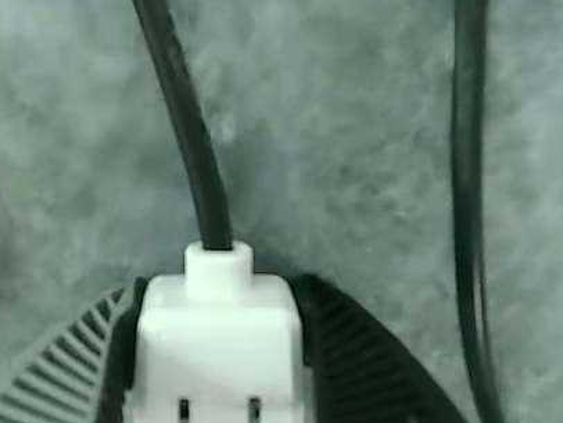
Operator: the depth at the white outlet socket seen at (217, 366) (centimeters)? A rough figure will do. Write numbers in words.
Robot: Ten centimetres.
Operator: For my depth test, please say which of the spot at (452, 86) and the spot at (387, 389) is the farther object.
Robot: The spot at (452, 86).
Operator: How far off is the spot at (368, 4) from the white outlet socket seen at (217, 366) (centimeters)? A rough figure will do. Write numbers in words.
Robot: Seven centimetres.
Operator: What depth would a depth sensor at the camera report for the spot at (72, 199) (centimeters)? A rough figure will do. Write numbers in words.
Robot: Eleven centimetres.
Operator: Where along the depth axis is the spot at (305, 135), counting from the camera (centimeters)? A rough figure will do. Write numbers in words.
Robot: Eleven centimetres.
